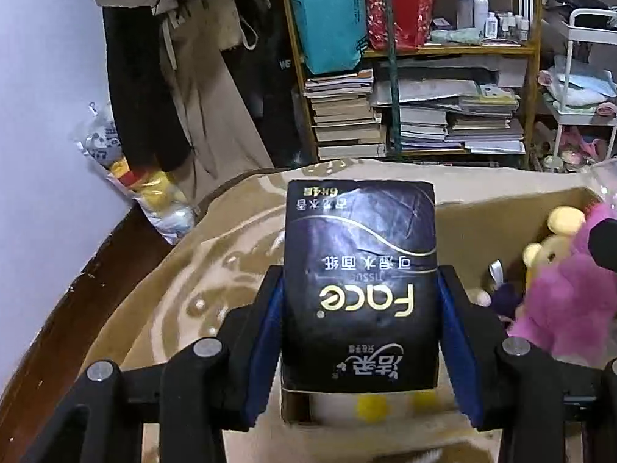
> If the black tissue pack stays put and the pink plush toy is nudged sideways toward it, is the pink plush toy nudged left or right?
left
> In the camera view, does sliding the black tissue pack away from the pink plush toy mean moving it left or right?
left
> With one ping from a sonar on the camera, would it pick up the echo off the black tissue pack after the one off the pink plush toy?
no
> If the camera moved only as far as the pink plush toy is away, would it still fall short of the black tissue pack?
no
